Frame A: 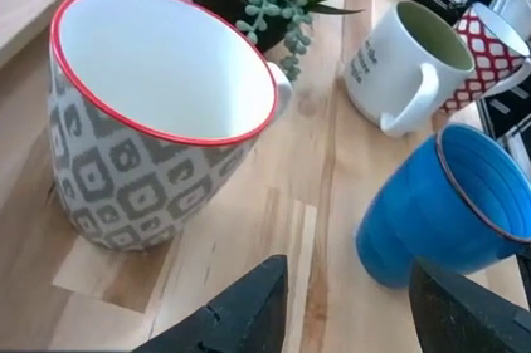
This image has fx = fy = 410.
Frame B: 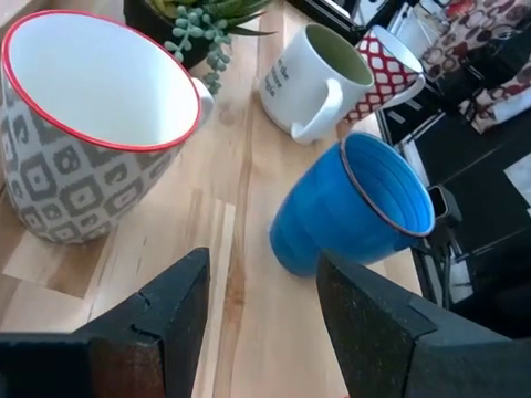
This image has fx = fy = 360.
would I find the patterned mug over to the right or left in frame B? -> left
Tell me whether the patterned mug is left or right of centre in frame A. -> left
